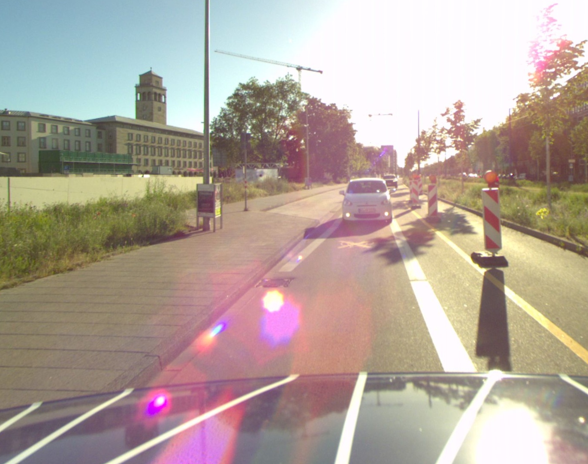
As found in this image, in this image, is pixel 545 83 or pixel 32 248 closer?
pixel 32 248

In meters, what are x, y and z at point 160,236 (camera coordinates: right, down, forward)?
(-2.96, 0.04, 9.88)

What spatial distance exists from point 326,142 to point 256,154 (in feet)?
59.6

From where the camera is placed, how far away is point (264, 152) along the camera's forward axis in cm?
7759

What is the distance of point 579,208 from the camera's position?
11016 millimetres

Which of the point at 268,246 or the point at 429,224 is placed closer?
the point at 268,246

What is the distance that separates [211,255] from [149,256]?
123cm

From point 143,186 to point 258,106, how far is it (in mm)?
61406

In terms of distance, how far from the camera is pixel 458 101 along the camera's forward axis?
2088 cm

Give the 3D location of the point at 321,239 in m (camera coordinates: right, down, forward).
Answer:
(0.83, 0.18, 10.68)

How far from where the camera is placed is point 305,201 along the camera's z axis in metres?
25.4

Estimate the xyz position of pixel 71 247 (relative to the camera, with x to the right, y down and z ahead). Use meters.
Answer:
(-3.77, 0.20, 7.79)

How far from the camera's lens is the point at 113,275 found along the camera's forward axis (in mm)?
7134

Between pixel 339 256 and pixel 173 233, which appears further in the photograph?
pixel 173 233

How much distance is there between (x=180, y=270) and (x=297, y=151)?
2745 inches

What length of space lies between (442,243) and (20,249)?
323 inches

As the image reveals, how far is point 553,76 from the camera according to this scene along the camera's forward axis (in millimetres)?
9623

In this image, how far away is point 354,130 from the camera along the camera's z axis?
211ft

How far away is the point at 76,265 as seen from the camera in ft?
24.6

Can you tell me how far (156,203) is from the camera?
580 inches

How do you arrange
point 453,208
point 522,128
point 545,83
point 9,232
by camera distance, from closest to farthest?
1. point 9,232
2. point 545,83
3. point 453,208
4. point 522,128

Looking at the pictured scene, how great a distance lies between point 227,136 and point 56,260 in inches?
2880

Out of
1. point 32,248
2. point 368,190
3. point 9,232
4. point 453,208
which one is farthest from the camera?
point 453,208
